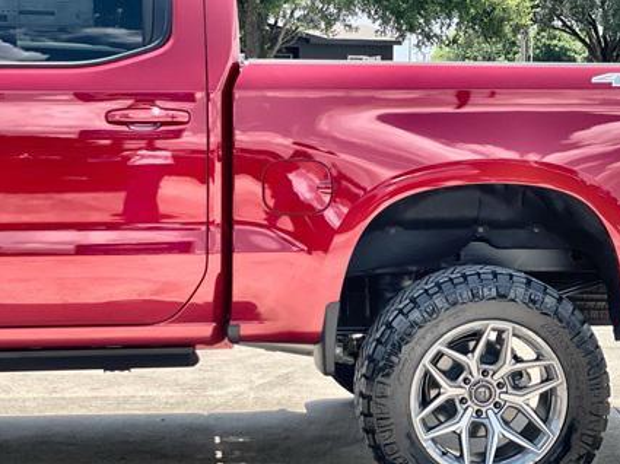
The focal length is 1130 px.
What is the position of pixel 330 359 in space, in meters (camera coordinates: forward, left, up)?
(3.95, -0.07, -0.44)

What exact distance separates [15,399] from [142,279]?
220 centimetres

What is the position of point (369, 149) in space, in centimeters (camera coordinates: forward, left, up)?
(378, -20, 28)

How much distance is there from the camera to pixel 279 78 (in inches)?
147

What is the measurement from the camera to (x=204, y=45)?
3.82 m

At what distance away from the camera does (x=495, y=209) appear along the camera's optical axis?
424 centimetres

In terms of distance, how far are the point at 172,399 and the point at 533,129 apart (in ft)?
8.52

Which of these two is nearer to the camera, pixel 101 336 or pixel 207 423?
pixel 101 336

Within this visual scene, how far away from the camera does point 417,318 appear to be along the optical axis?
3825mm

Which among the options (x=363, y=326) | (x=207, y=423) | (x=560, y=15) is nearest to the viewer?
(x=363, y=326)

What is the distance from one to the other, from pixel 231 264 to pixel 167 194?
1.06 ft

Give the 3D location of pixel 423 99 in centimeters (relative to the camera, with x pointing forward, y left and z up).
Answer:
(378, -38, 44)

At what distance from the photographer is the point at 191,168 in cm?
374

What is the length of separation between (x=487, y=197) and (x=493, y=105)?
0.50 m

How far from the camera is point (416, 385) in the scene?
3.85 metres

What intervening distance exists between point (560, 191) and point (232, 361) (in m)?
3.04

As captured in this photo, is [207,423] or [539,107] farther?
[207,423]

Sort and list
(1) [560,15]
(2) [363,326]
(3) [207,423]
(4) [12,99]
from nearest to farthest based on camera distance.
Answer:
(4) [12,99]
(2) [363,326]
(3) [207,423]
(1) [560,15]

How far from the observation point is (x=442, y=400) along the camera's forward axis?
3885 mm

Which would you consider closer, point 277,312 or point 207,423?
point 277,312

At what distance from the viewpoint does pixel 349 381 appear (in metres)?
5.31

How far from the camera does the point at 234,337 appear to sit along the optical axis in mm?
3895

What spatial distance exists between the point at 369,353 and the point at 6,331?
3.98 feet
